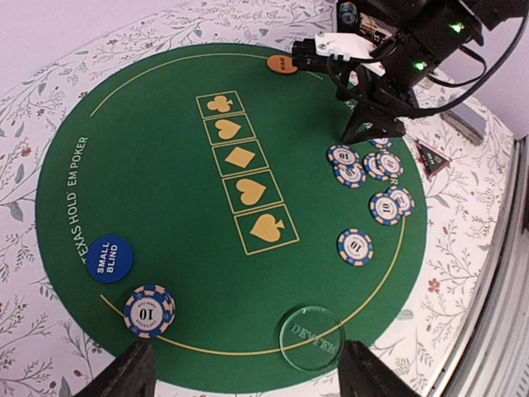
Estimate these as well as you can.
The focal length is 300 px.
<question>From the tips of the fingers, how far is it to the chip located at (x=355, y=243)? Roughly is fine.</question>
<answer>0.23m.</answer>
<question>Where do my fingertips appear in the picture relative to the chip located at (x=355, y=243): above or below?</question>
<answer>Below.</answer>
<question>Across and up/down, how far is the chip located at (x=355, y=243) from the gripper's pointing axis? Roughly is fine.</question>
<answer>Right: 0.11m; down: 0.07m.</answer>
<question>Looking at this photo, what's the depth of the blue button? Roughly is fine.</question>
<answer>0.26m.</answer>
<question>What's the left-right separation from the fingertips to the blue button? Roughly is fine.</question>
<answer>Left: 0.13m.</answer>
